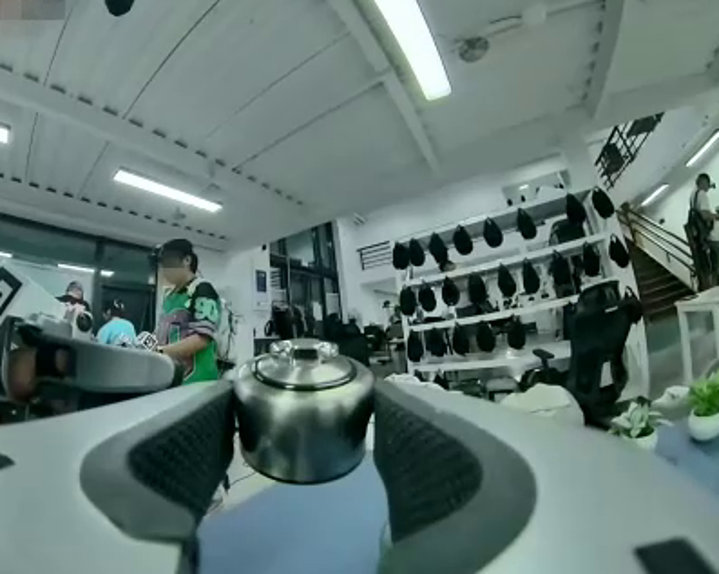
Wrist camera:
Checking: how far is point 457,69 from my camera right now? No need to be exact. 1.81 m, roughly.
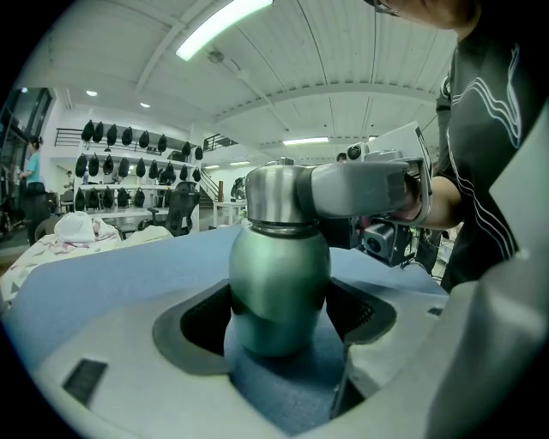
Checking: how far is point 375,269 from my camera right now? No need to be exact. 0.22 m, roughly.
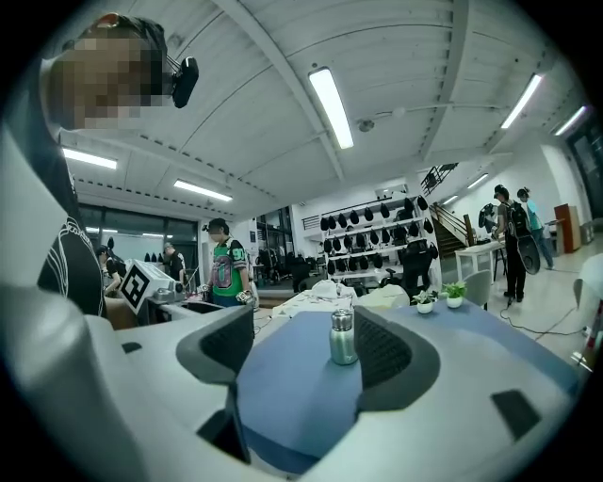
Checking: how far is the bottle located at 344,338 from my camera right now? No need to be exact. 0.30 m, roughly.
